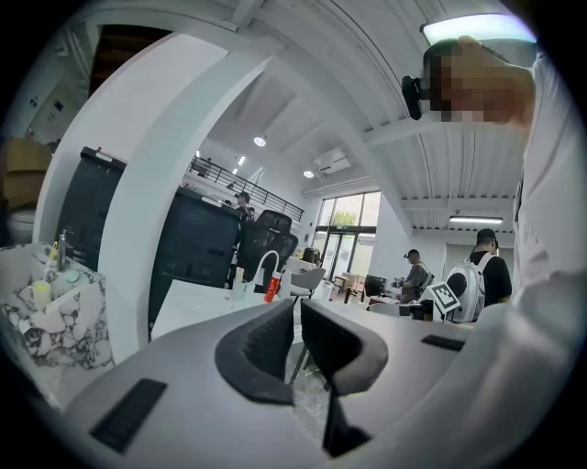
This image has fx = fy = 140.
the depth at the point at (x=216, y=212)? Answer in m. Answer in JSON. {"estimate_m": 0.835}
Please tell me the depth of the point at (x=287, y=325) as seen from the camera. Answer in m. Answer in JSON. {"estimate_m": 0.093}
Depth estimate for the point at (x=164, y=231), please. Answer in m. Answer in JSON. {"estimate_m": 0.634}
Find which of the point at (x=261, y=246) and the point at (x=282, y=166) lies farther from the camera. Answer in JSON. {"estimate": "point at (x=282, y=166)"}
Which is the closer of the two, the point at (x=343, y=157) or the point at (x=337, y=185)? Answer in JSON. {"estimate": "point at (x=343, y=157)"}
Find the distance between the point at (x=164, y=231) and the point at (x=216, y=212). Answer in m. Answer in JSON. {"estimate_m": 0.343}
